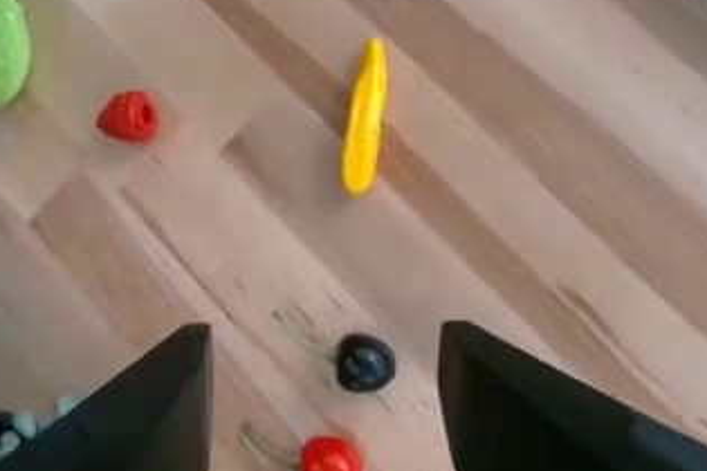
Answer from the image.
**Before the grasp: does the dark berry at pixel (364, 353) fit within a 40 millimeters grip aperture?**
yes

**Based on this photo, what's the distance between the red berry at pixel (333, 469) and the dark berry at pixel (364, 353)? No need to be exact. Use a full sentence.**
Measured in 3D, the distance from the red berry at pixel (333, 469) to the dark berry at pixel (364, 353) is 49 millimeters.

